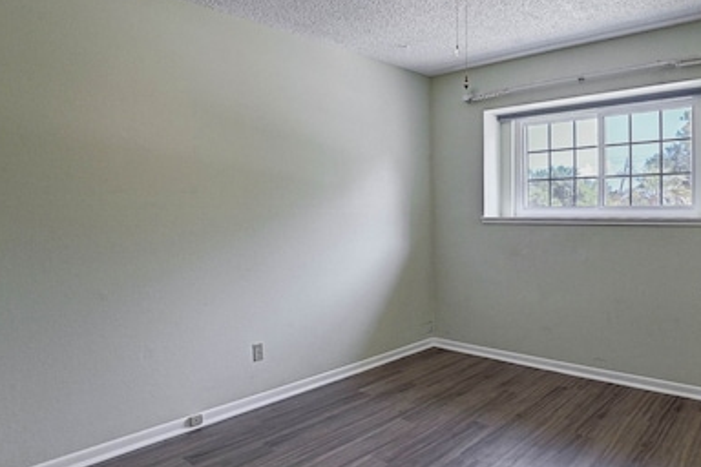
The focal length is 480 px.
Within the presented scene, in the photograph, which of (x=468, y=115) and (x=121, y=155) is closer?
(x=121, y=155)

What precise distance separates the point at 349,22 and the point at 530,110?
165 centimetres

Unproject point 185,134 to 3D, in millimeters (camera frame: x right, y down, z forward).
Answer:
(-906, -574, 2943)

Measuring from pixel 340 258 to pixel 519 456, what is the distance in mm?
1872

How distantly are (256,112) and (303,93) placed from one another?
411 mm

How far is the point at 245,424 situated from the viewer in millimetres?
3017

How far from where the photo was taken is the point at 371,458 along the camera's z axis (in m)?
2.49

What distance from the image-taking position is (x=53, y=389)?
257 centimetres

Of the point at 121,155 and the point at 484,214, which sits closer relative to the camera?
the point at 121,155

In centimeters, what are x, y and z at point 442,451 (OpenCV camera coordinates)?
(50, 114, 250)

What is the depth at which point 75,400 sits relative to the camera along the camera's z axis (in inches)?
104

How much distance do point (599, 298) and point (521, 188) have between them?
114cm

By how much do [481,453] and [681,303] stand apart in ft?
5.55

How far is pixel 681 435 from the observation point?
2.41 meters

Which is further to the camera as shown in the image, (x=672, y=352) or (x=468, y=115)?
(x=468, y=115)

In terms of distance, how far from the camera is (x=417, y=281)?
4.28m

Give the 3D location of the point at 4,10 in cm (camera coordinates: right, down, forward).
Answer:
(-150, -100, 241)

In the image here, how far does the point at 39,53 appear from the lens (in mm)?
2494

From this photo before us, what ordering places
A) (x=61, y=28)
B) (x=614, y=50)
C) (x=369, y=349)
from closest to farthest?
(x=61, y=28) → (x=614, y=50) → (x=369, y=349)

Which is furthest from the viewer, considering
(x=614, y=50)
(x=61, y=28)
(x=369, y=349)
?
(x=369, y=349)

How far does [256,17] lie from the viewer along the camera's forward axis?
3.10m

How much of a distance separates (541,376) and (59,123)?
334cm

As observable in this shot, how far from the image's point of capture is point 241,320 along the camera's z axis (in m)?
3.19
